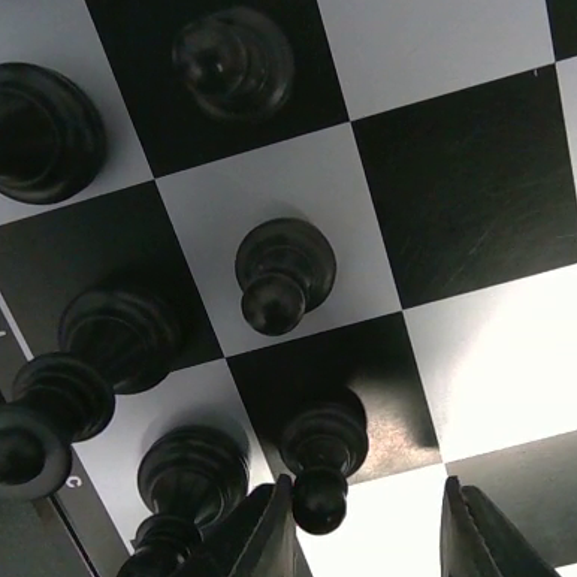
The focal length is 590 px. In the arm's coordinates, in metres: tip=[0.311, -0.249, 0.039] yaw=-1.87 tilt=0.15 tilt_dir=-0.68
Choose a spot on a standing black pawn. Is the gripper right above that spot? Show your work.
Standing black pawn: pixel (322, 450)
Spot straight below the gripper: (367, 466)
Offset right in the picture ≈ -0.008 m
Offset up in the picture ≈ 0.008 m
Picture right, in the arm's axes = (cos(yaw), sin(yaw)) = (cos(-1.87), sin(-1.87)) = (-0.295, -0.956)
Picture up, in the arm's axes = (-sin(yaw), cos(yaw)) = (0.956, -0.295)
Move = offset right · picture right + offset up · picture up = -0.008 · (-0.295, -0.956) + 0.008 · (0.956, -0.295) = (0.010, 0.005) m
New position = tip + move = (0.311, -0.249) + (0.010, 0.005) = (0.321, -0.244) m
Length of the move = √(0.010² + 0.005²) = 0.011 m
Lined up (within 0.02 m)? 0.011 < 0.02, so yes
